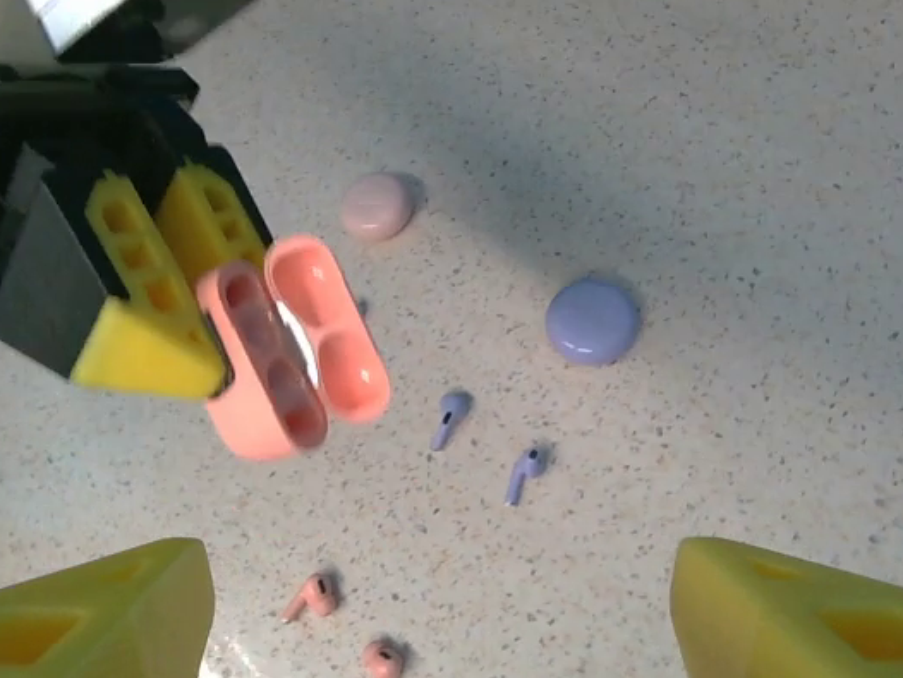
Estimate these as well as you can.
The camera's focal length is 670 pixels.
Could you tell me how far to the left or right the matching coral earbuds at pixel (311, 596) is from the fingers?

Left 6.4 cm

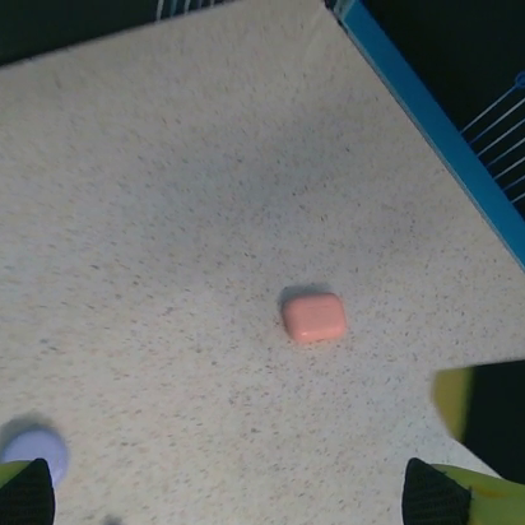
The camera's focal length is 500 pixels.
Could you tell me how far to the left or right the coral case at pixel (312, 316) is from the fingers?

Right 7.7 cm

